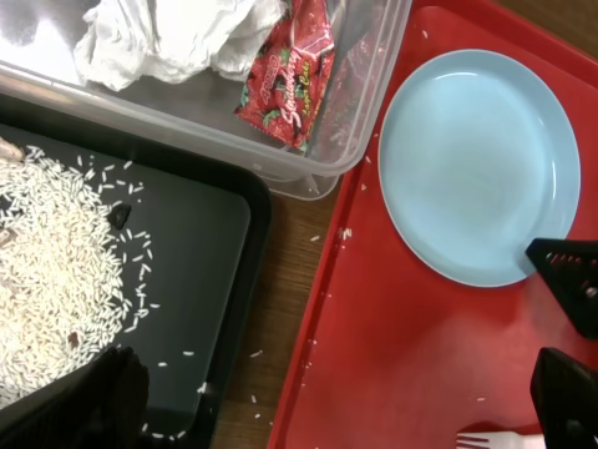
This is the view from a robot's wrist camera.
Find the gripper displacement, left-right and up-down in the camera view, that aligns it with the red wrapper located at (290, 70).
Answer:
3.3 cm to the left; 4.7 cm up.
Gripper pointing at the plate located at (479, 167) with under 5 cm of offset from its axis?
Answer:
No.
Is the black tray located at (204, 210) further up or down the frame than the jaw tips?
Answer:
Up.
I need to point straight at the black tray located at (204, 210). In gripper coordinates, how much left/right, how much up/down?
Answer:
9.0 cm to the left; 3.6 cm down.
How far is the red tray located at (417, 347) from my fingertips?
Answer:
23.1 cm.
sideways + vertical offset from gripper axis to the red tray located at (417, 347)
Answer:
6.0 cm to the right; 14.8 cm down.
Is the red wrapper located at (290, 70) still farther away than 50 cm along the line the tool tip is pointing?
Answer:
No.
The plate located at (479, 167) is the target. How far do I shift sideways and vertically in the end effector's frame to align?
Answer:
11.4 cm to the right; 3.1 cm down.
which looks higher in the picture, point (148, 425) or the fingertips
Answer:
The fingertips.
